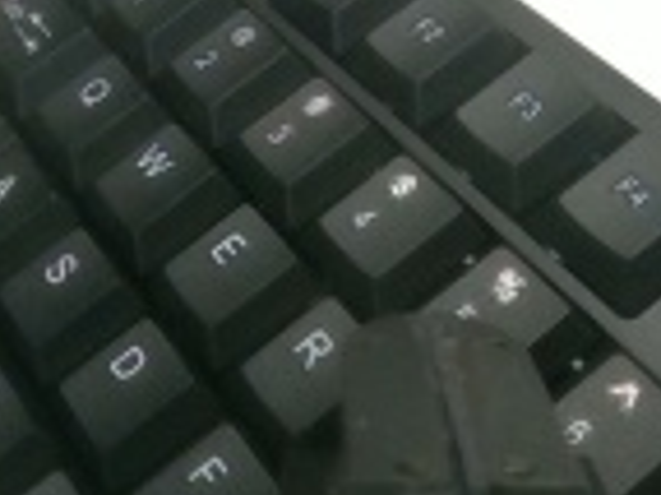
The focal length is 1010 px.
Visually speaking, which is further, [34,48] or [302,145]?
[34,48]

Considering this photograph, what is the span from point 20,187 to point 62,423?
3.7 cm

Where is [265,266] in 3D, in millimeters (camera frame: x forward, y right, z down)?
(126, -8, 2)

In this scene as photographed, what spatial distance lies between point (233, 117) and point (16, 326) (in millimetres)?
41

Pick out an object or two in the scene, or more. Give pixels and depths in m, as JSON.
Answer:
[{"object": "keyboard", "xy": [279, 215], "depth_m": 0.132}]

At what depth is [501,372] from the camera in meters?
0.088

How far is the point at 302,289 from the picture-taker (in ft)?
0.406

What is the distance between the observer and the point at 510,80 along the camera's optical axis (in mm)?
130

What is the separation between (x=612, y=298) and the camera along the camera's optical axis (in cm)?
11.5

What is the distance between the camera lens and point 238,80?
143 mm

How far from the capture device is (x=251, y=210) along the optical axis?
5.14 inches

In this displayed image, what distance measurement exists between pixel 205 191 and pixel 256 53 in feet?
0.076

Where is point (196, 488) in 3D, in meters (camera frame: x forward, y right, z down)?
(0.112, -0.015, 0.027)

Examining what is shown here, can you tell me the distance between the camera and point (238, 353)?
12.1 cm

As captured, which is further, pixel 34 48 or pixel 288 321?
pixel 34 48

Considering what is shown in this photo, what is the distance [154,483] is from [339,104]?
0.055 metres

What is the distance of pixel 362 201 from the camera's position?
0.413 feet
